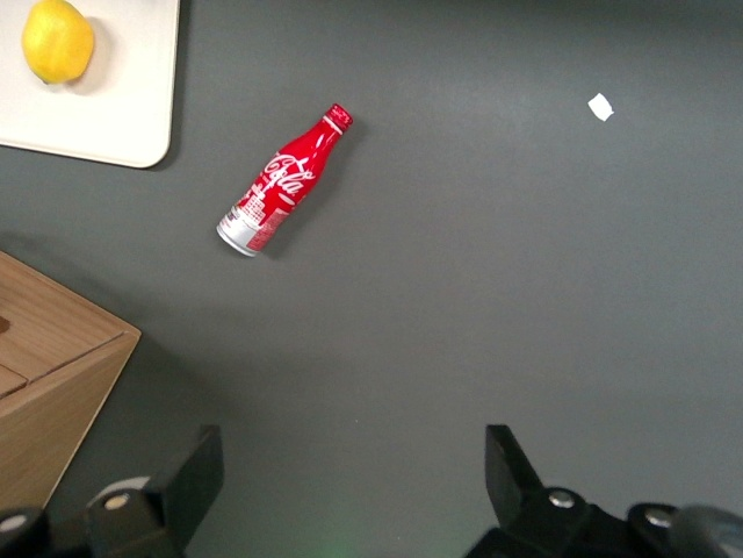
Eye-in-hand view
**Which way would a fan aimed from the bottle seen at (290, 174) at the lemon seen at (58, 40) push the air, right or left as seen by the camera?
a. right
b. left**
b. left

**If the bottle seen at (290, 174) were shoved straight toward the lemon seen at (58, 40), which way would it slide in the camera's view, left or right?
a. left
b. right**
a. left

